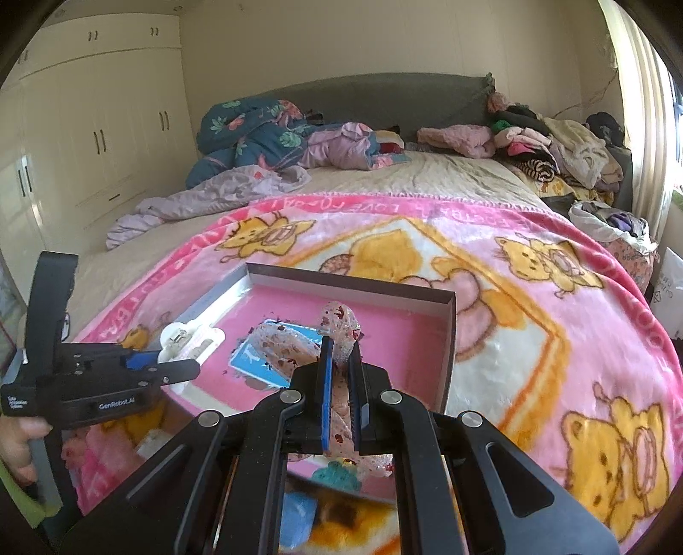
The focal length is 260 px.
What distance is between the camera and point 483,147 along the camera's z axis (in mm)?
1264

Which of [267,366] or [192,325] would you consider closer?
[192,325]

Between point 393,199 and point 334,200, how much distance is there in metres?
0.16

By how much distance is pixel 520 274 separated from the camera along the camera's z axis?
13.60 inches

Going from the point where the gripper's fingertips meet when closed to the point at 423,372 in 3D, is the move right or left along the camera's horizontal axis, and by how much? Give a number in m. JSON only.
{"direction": "right", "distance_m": 0.081}

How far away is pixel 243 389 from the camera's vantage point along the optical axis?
0.780ft

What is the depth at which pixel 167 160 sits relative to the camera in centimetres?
203.9

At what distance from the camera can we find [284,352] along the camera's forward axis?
13.6 cm

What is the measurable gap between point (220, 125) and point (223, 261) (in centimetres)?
111.7

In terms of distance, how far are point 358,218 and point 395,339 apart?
35.5 centimetres

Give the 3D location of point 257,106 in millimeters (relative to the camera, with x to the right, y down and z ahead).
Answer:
(-463, -986, 1193)

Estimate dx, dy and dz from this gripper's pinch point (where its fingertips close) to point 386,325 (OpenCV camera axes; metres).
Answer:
(0.053, 0.014, 0.167)

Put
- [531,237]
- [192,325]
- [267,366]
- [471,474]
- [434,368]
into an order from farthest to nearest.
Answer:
[531,237]
[267,366]
[434,368]
[192,325]
[471,474]

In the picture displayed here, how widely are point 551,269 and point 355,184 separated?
70.9 cm

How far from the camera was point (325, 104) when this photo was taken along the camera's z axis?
1.72m

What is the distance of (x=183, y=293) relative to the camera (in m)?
0.39

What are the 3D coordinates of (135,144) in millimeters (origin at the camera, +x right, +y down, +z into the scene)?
(-1846, -1243, 1593)

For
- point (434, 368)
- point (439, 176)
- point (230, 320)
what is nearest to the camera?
point (434, 368)

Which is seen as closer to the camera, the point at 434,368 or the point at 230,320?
the point at 434,368

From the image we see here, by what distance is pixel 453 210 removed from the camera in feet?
1.88

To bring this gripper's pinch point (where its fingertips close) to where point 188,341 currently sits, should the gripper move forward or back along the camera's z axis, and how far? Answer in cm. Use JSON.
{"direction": "forward", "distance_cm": 6.4}

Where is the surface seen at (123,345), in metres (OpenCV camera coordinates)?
(-0.340, 0.101, 0.300)

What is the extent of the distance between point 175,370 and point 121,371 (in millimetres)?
49

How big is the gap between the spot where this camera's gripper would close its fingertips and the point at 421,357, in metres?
0.15

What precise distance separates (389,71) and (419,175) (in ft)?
4.51

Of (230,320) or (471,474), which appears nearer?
(471,474)

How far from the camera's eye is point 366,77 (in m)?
1.56
